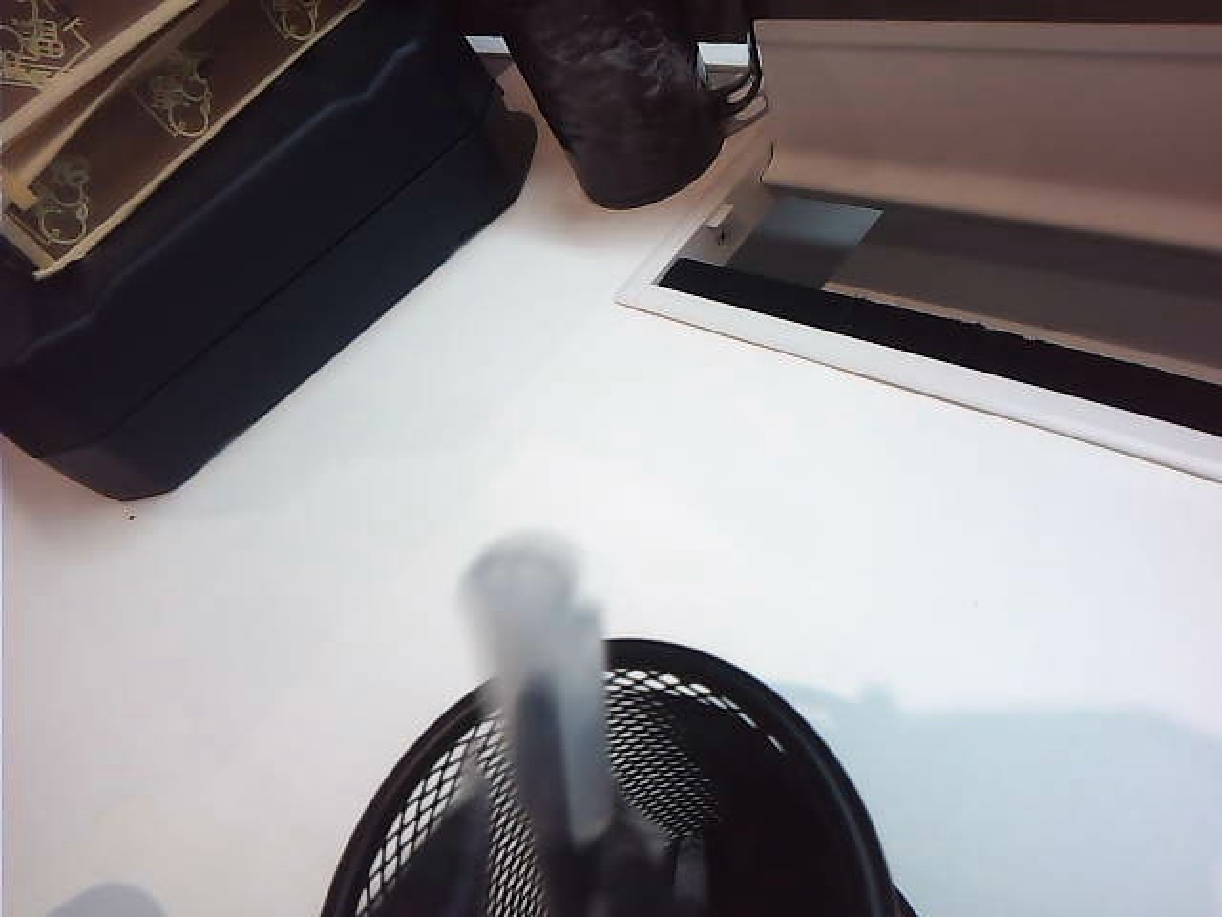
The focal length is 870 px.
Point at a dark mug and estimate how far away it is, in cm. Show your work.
Position in the image: (613, 67)
Edges: (539, 104), (747, 104)
Apparent span = 747 − 539 = 208 px
Physical span ≈ 9.5 cm
Depth = focal length × physical span / apparent span = 870 × 9.5 / 208 = 39.7 cm
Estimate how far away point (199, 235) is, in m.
0.365
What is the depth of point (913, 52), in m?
0.314
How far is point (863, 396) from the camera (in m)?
0.287
